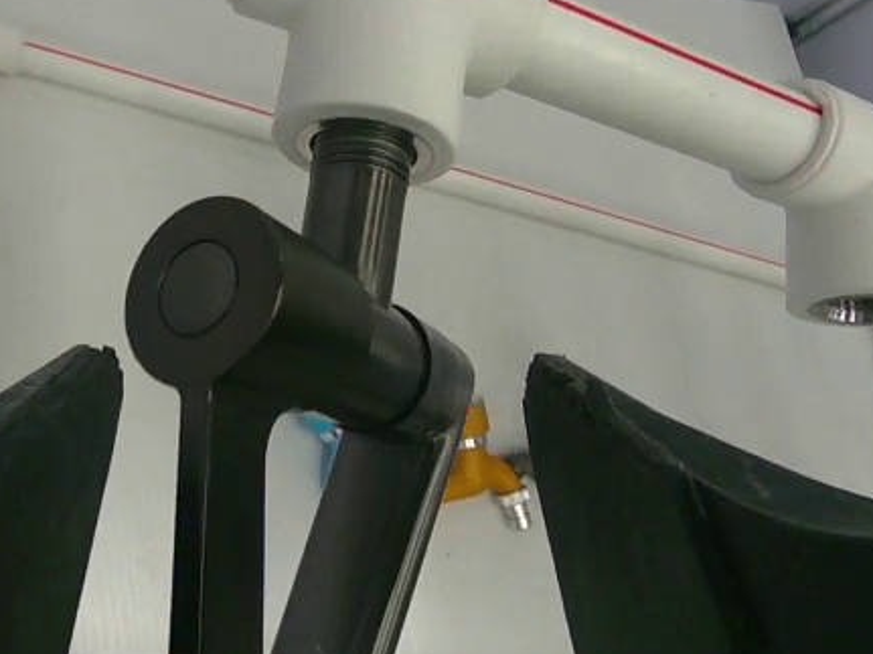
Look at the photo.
Prompt: How much farther forward along the approach axis is the socket than the fingertips? Use metres. Number only.
Response: 0.040

Prompt: How far to the left or right of where the gripper is pointing is the socket? Use metres. Number only. Use signs: + is right.
Response: +0.009

